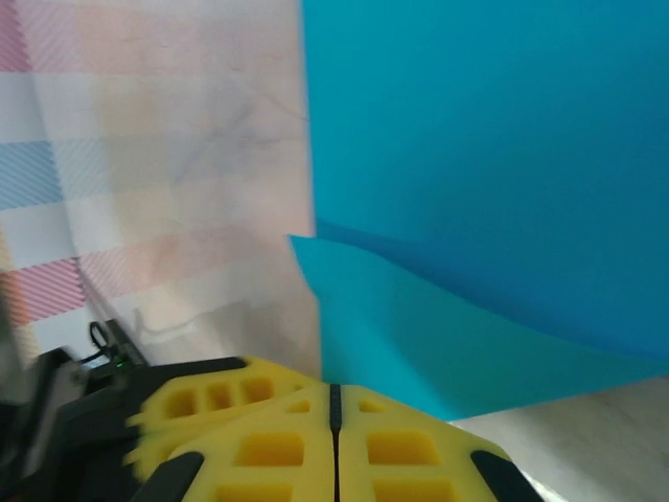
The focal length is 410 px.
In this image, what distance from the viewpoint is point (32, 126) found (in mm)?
555

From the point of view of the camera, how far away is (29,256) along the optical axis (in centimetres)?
59.3

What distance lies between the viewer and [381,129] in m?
0.100

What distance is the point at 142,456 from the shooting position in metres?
0.112

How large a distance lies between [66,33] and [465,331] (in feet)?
1.256

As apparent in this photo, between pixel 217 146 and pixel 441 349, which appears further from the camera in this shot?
pixel 217 146

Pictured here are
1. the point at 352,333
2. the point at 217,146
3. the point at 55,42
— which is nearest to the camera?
the point at 352,333

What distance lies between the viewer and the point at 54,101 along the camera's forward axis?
0.433 m

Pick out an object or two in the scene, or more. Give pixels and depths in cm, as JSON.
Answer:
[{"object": "paper plane", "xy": [481, 209], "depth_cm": 8.5}]

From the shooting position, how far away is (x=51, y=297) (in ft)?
2.054

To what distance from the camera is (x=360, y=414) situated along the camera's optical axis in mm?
75

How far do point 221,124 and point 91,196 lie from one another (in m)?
0.312

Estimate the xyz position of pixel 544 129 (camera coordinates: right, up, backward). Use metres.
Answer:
(0.038, 0.022, -0.072)

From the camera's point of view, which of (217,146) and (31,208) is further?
(31,208)

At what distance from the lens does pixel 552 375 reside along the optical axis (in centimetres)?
8.1

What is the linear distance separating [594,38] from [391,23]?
4.2cm

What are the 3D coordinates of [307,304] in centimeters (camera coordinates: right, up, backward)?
(-0.8, -1.8, -14.5)

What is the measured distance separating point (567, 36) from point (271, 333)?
0.466 feet
